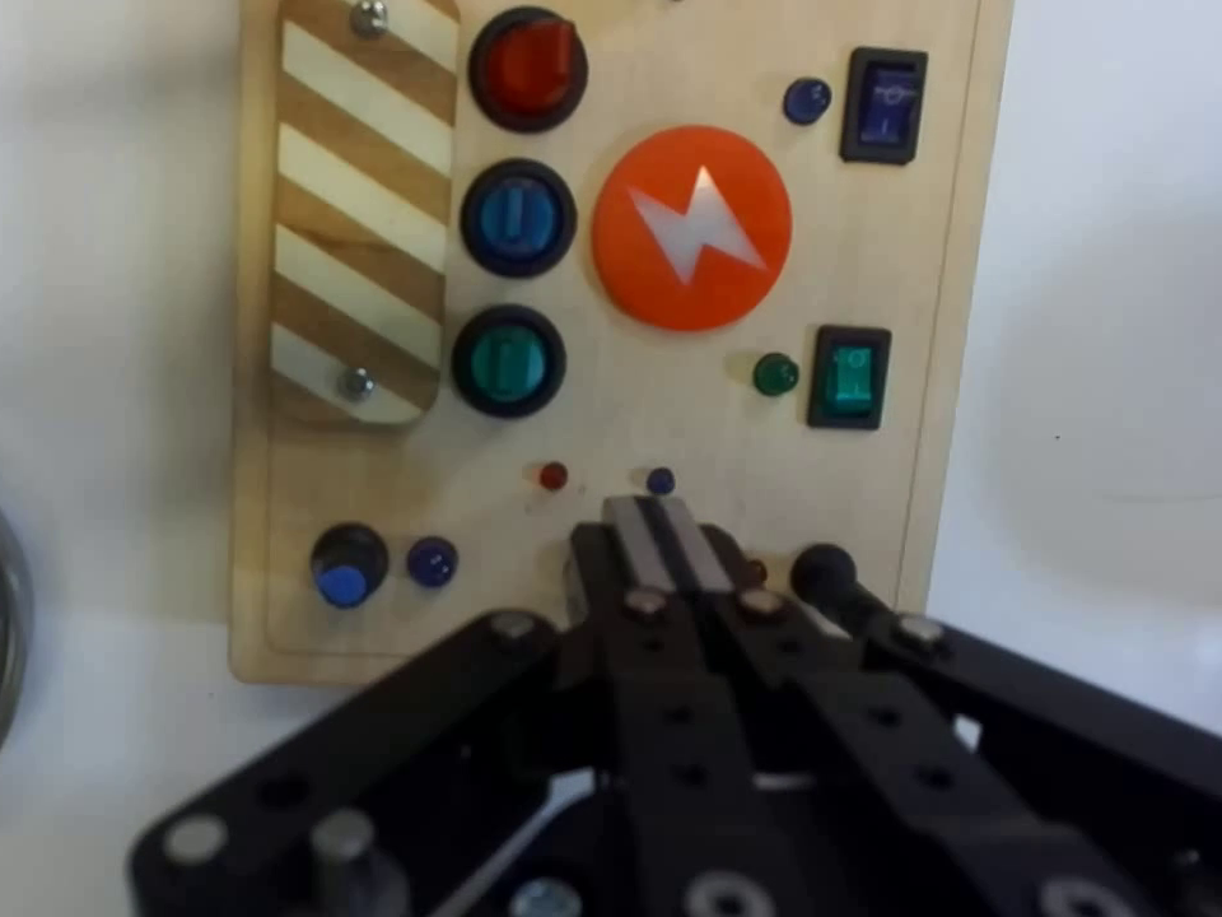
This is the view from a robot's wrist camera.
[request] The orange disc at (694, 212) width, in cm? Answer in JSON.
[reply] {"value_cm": 3.9}
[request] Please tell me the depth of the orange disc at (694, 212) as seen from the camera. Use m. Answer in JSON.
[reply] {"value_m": 0.182}
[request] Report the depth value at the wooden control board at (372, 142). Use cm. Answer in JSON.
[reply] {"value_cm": 17.3}
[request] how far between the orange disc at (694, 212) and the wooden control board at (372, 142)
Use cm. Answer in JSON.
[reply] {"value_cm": 6.3}
